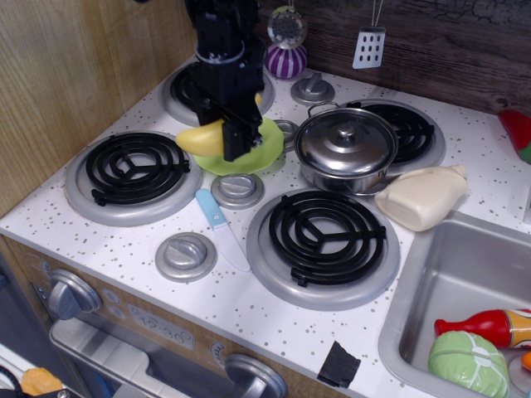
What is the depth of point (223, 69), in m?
0.409
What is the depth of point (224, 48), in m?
0.396
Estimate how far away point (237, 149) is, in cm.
47.8
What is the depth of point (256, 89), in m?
0.450
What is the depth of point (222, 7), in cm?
38.9
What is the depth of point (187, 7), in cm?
38.2
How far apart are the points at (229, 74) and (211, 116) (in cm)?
7.6
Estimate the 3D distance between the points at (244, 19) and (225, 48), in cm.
2.7
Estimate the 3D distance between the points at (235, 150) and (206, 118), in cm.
4.3
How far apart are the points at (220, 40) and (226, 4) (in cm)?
2.8
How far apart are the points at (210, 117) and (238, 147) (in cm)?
4.2
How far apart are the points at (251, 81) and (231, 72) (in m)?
0.029
